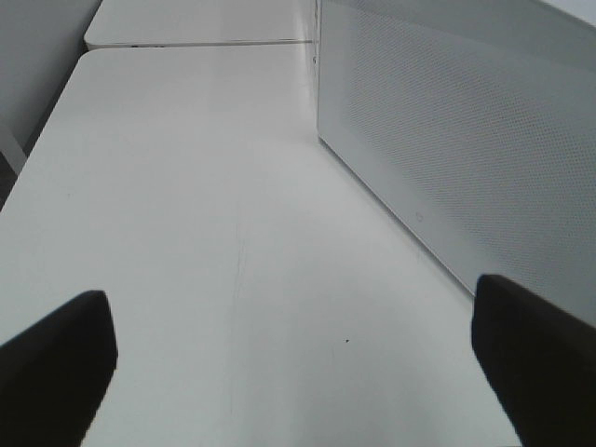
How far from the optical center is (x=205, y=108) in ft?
1.962

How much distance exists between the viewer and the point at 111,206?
0.489 meters

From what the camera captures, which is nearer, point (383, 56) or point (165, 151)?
point (383, 56)

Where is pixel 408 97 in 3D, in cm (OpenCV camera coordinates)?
(9.1, -8.6, 37.5)

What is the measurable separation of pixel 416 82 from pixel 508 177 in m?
0.102

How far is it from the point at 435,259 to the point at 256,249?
6.73 inches

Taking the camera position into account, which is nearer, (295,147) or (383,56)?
(383,56)

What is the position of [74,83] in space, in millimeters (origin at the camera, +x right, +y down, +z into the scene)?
(-307, -166, 642)

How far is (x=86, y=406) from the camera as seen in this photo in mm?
106

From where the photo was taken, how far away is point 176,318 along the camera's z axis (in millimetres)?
400

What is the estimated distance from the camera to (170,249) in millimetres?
450

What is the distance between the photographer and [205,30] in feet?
2.395

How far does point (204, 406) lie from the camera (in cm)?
35.1

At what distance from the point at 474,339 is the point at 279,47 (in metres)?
0.637

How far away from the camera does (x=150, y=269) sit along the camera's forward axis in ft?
1.425

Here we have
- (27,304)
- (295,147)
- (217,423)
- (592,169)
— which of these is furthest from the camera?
(295,147)

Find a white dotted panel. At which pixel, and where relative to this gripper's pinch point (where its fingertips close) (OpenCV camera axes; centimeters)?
(466, 140), offset (12.4, -7.8, 21.6)

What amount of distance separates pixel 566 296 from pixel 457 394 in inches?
4.33
